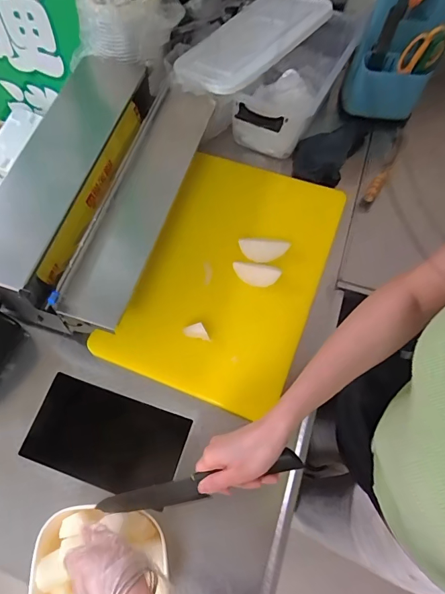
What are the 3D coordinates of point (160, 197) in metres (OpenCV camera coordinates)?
(-0.111, -0.164, 0.667)

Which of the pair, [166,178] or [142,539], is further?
[166,178]

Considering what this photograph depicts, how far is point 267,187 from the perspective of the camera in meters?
0.747

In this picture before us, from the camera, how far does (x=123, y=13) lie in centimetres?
64.9

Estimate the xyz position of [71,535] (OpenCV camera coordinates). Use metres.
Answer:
(-0.193, 0.306, 0.435)

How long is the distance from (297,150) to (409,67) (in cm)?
20.8

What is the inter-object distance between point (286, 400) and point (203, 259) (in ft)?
1.065

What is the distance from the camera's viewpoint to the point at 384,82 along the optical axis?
0.796 meters

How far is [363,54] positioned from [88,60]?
48.6 centimetres

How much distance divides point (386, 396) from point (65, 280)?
0.480 meters

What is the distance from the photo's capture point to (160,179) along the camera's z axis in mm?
680

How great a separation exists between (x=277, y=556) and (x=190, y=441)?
191mm

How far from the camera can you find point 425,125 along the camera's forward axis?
851 millimetres

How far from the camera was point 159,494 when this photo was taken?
44.1cm

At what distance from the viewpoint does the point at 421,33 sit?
739 mm

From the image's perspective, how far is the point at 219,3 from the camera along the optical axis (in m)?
0.807

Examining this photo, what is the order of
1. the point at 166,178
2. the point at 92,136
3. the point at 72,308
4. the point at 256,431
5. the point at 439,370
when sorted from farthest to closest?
the point at 92,136, the point at 166,178, the point at 72,308, the point at 256,431, the point at 439,370

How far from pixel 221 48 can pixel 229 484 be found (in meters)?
0.750

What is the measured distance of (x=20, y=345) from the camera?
617 mm

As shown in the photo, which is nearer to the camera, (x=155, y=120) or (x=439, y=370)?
(x=439, y=370)

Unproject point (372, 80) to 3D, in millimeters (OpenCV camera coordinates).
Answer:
(258, -381, 794)

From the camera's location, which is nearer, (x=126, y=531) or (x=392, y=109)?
(x=126, y=531)

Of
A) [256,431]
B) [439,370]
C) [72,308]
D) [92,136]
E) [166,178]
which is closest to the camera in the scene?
[439,370]
